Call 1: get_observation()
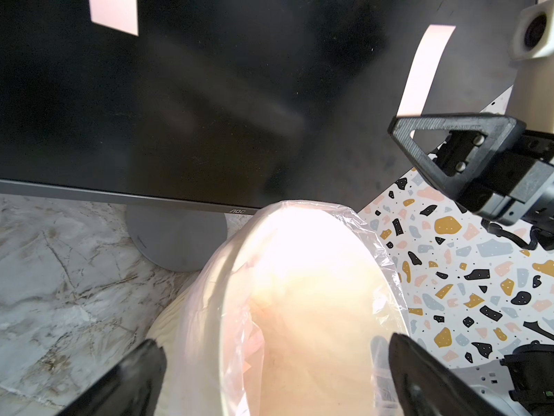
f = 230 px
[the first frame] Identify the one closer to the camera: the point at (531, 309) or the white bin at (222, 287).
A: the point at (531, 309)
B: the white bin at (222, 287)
B: the white bin at (222, 287)
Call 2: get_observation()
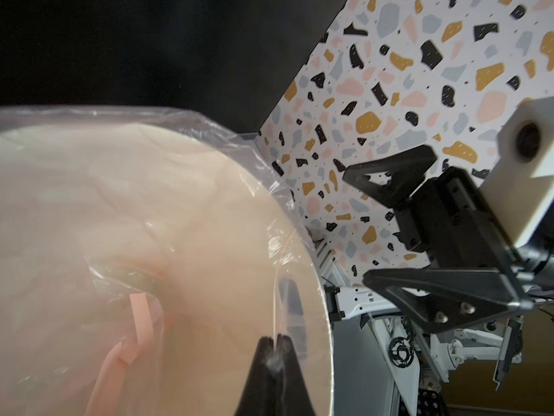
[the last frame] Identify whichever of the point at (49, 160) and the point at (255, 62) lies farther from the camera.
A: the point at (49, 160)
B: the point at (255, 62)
B: the point at (255, 62)
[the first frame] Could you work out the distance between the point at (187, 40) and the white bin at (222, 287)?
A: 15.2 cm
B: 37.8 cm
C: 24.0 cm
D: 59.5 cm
A: 15.2 cm
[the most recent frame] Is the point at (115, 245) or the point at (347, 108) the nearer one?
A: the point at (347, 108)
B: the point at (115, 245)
B: the point at (115, 245)
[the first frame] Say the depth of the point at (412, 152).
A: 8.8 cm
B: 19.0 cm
B: 19.0 cm
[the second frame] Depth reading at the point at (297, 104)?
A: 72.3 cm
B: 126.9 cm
A: 72.3 cm
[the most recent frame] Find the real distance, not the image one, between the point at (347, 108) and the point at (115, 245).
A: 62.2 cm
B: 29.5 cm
A: 62.2 cm
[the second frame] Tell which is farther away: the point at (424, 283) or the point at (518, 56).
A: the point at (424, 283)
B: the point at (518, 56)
B: the point at (518, 56)
